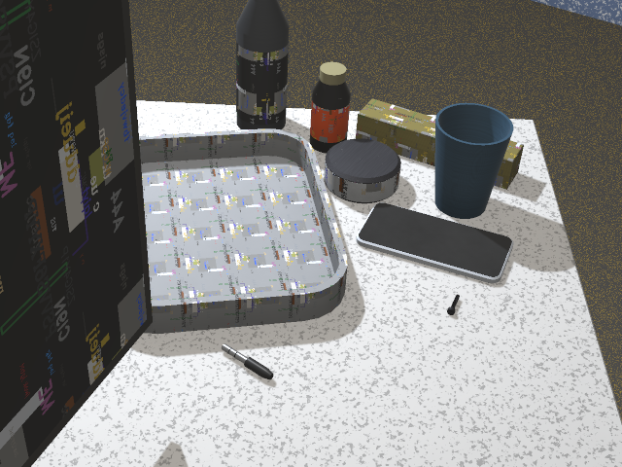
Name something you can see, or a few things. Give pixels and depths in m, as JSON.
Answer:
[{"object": "plug", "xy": [249, 363], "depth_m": 0.890}, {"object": "bottle", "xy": [329, 108], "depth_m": 1.131}]

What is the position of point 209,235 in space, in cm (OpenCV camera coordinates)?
(-10.6, 0.3, 103.6)

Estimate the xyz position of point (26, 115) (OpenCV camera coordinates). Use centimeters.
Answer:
(-16.7, -6.9, 58.2)

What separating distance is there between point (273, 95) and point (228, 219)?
0.606ft

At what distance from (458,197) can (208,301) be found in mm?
311

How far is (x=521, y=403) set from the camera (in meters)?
0.879

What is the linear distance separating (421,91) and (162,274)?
6.697 ft

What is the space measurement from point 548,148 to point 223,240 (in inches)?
73.08

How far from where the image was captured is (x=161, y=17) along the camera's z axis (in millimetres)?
3209

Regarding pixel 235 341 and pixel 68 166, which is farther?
pixel 235 341

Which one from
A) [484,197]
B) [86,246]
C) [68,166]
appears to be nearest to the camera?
[68,166]

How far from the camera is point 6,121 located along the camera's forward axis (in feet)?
1.855

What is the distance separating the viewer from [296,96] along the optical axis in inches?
112.75

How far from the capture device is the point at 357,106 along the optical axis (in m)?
2.838

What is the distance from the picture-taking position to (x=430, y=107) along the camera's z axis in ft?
9.357

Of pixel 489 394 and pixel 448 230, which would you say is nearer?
pixel 489 394

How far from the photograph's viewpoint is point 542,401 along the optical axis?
882 millimetres

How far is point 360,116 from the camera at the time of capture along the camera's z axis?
1.169 metres
